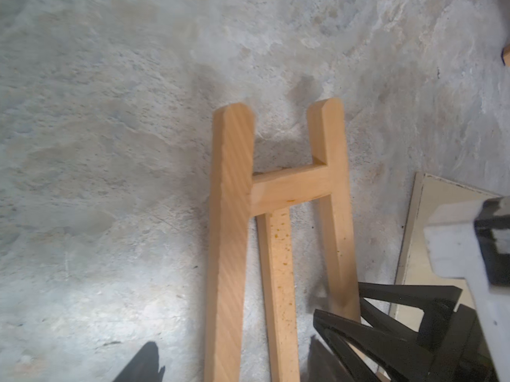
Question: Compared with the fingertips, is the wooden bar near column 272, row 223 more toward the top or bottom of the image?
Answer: Top

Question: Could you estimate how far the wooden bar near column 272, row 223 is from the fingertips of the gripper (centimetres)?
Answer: Around 8.4 centimetres

